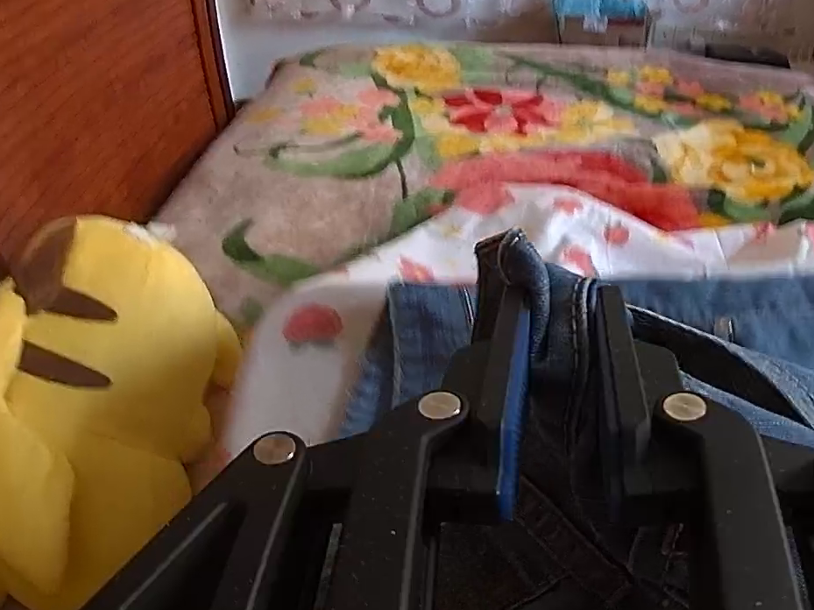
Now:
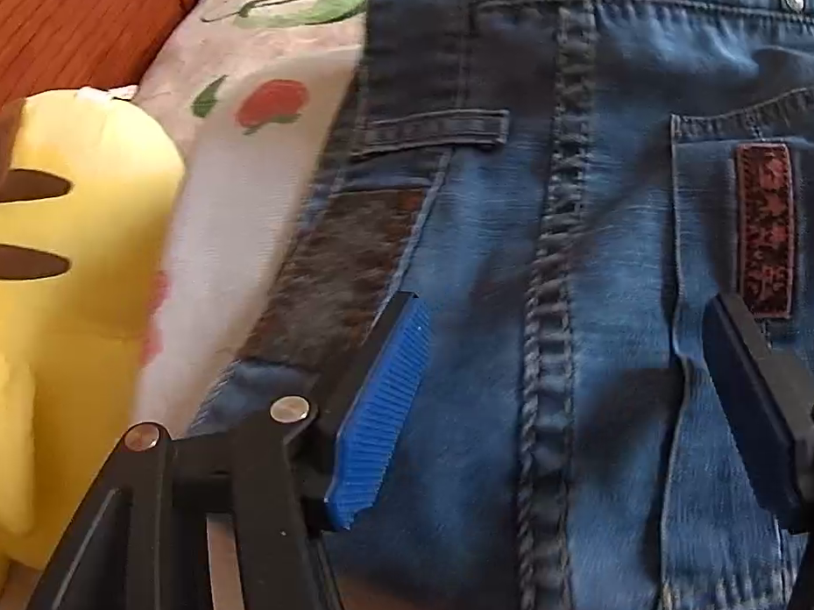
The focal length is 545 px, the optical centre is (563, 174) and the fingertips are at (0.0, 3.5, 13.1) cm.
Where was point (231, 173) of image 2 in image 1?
[280, 380]
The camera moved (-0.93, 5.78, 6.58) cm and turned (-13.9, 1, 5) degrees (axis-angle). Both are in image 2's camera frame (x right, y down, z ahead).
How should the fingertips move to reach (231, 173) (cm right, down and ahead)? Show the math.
Same point in image 1: (280, 380)
Lens distortion: too large to triangulate
Depth by eye ≈ 18.3 cm
Right of the camera ≈ -12.9 cm
Down from the camera ≈ -0.1 cm
Offset = (right, down, depth) - fingertips = (-12.9, -0.1, 18.3) - (0.0, 3.5, 13.1) = (-12.9, -3.6, 5.2) cm
If I closed now, would that point be between the fingertips? no
